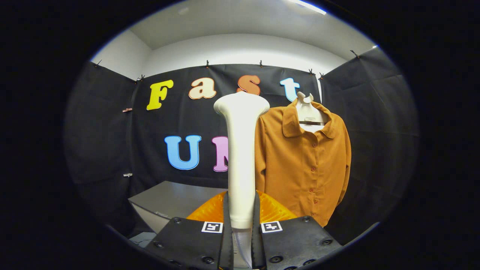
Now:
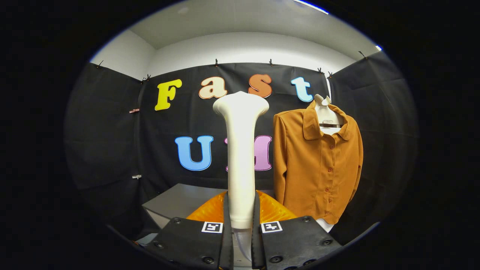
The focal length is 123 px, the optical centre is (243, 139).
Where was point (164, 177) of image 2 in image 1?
[154, 176]
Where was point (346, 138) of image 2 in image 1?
[330, 136]
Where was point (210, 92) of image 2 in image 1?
[200, 92]
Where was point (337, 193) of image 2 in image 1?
[323, 194]
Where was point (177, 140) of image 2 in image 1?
[166, 139]
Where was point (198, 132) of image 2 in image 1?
[187, 131]
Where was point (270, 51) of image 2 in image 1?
[262, 53]
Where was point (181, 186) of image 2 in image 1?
[168, 183]
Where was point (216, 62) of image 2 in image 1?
[207, 63]
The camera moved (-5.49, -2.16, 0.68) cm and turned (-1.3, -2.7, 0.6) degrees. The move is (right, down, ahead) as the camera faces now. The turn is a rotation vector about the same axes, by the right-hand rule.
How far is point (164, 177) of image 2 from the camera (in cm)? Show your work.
In image 1: (154, 176)
Lens distortion: too large to triangulate
Estimated depth: about 87.7 cm
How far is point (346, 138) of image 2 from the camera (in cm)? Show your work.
In image 1: (330, 136)
Lens distortion: too large to triangulate
Estimated depth: about 36.1 cm
